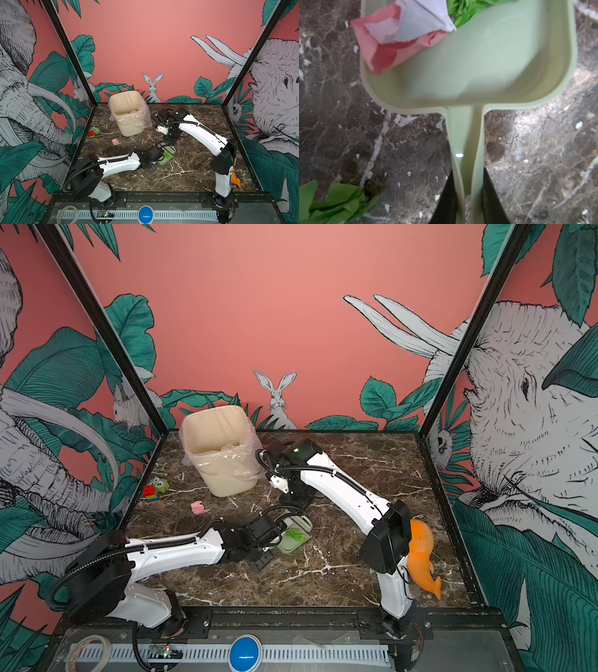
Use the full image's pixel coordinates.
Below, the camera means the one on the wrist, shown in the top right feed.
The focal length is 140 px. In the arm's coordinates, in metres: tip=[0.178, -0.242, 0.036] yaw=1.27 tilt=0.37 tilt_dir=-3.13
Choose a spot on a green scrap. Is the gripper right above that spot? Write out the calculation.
Green scrap: pixel (327, 204)
Going straight down, the gripper lands at: (471, 153)
Gap right in the picture ≈ -0.128 m
Gap up in the picture ≈ -0.042 m
Picture right, in the arm's axes = (cos(yaw), sin(yaw)) = (cos(1.27), sin(1.27)) = (0.296, 0.955)
Picture up, in the arm's axes = (-sin(yaw), cos(yaw)) = (-0.955, 0.296)
Move = gap right * picture right + gap up * picture up = -0.128 * (0.296, 0.955) + (-0.042) * (-0.955, 0.296) = (0.002, -0.135) m
New position = tip + move = (0.178, -0.242) + (0.002, -0.135) = (0.180, -0.377) m
Distance to move = sqrt(0.002^2 + (-0.135)^2) = 0.135 m
Lined up (within 0.02 m)? 0.135 >= 0.02, so no
